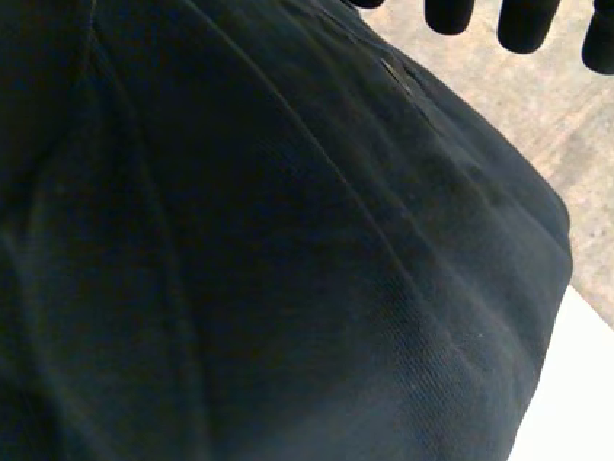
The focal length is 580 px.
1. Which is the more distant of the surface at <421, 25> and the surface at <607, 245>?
The surface at <421, 25>.
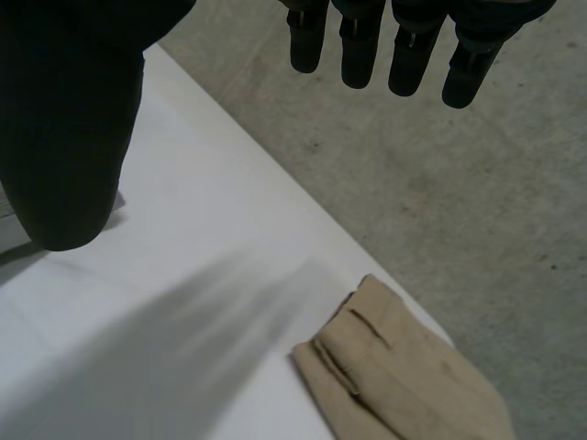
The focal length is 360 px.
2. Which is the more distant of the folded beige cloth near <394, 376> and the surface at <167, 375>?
The folded beige cloth near <394, 376>.
